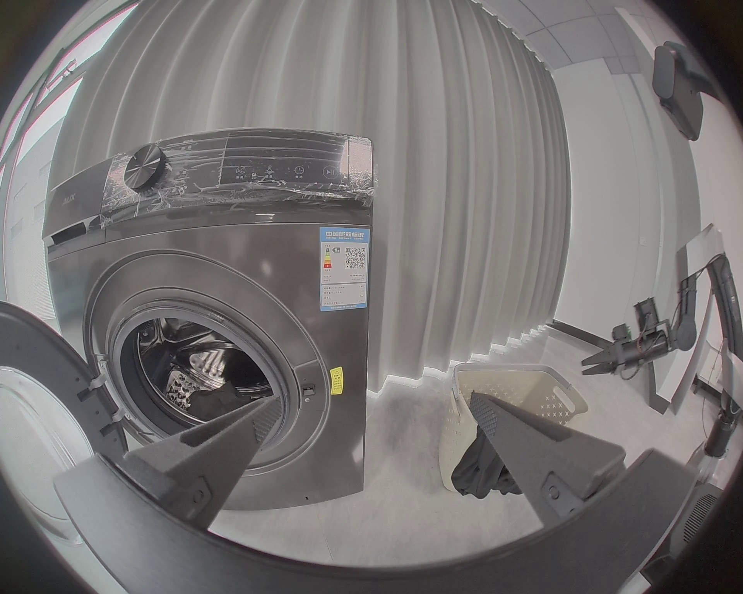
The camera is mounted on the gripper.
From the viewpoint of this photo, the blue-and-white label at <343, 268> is 10.3 in away.
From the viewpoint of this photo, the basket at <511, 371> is 21.8 in away.
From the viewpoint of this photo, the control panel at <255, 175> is 7.3 in away.
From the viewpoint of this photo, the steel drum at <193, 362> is 18.6 in away.
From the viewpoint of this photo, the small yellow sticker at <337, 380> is 12.0 in away.
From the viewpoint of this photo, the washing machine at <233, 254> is 8.2 in away.
